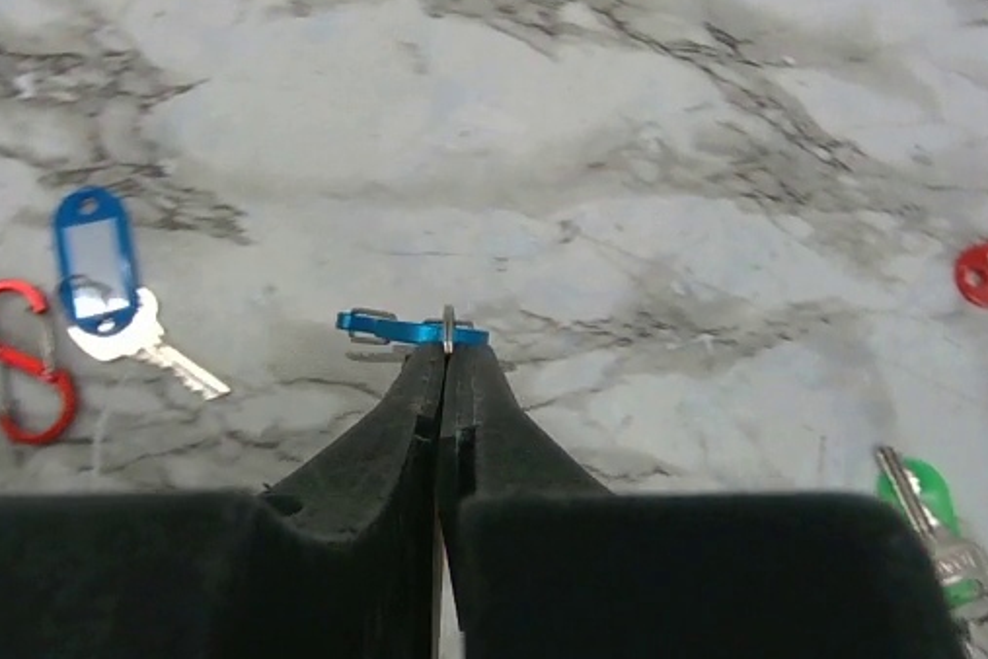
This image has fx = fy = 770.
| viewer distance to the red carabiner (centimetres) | 23 |
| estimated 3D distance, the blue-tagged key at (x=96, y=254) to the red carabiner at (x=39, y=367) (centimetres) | 4 |
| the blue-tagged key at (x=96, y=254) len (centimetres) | 5 |
